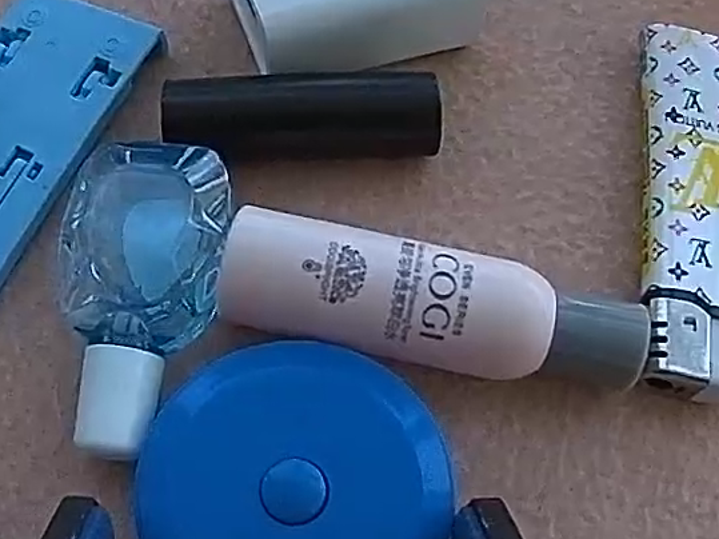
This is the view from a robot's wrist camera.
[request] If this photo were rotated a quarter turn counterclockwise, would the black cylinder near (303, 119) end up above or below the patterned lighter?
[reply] below
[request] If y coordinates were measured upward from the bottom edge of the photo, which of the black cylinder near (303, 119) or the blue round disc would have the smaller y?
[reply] the blue round disc
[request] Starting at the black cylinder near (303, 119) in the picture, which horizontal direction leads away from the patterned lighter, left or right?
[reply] left
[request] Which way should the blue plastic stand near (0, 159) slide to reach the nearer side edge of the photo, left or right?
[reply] left
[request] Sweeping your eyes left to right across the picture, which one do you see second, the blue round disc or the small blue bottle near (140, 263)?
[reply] the blue round disc
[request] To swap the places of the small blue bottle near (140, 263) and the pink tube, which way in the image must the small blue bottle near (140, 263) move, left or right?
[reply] right
